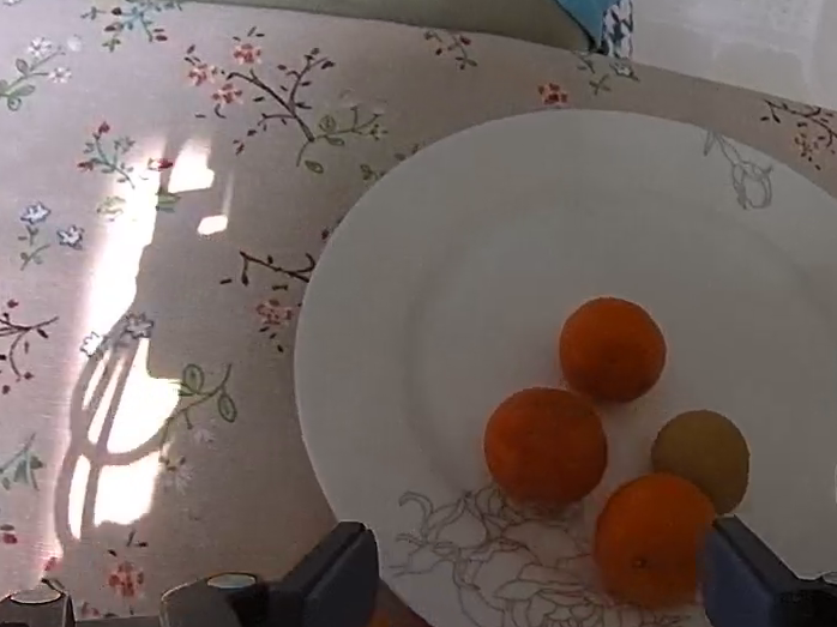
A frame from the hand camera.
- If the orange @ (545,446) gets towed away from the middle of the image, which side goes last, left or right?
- left
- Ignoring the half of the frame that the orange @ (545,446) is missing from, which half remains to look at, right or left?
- right
